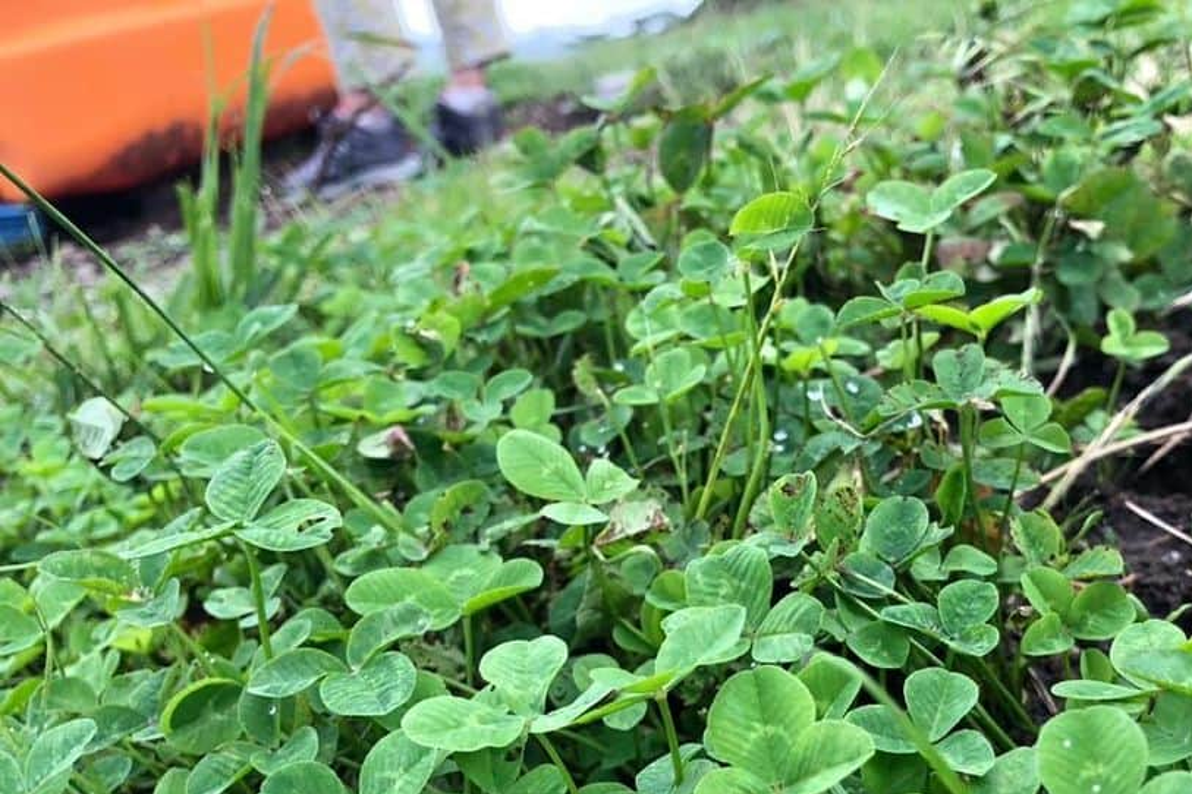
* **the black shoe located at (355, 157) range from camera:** 336 centimetres.
